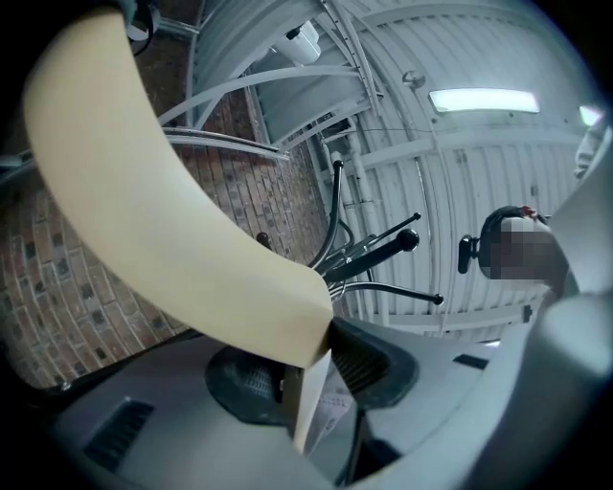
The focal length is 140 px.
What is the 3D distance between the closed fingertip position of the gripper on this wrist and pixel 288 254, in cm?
79.7

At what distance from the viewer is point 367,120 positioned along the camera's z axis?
1.20 meters

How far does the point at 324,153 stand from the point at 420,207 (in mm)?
1104

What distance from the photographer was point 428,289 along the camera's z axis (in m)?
1.43

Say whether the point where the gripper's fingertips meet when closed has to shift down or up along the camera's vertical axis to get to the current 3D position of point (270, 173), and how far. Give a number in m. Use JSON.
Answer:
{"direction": "up", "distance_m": 0.517}

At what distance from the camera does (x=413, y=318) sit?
5.040 feet

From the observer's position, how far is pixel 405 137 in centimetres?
109.4

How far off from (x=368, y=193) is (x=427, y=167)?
0.76 metres

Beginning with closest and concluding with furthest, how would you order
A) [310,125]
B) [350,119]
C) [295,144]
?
[295,144] → [350,119] → [310,125]

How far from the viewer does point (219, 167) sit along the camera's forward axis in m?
0.56

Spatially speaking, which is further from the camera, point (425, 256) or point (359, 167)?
point (425, 256)

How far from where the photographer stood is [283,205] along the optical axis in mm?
912

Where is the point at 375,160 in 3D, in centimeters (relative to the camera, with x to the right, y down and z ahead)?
(62.6, -81.9, 116.7)

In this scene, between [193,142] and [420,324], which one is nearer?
[193,142]

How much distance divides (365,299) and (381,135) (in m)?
1.76

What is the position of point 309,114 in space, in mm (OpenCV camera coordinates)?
(4, -655, 563)

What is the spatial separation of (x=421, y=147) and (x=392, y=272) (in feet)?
4.48

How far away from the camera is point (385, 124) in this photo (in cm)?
113.5

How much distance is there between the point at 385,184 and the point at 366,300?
4.178 feet

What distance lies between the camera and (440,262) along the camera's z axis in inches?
50.65

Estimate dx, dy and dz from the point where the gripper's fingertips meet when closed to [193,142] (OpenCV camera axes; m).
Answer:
(-0.439, -0.450, 0.275)

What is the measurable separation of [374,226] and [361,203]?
0.761 feet

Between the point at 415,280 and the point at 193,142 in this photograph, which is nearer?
the point at 193,142

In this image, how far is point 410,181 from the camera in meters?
1.23

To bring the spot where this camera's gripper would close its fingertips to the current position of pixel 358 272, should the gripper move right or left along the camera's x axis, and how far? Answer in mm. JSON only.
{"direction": "right", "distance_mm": 44}

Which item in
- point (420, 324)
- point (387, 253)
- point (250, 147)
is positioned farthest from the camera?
point (420, 324)

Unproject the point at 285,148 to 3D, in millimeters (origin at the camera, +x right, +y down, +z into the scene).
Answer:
(-134, -573, 739)
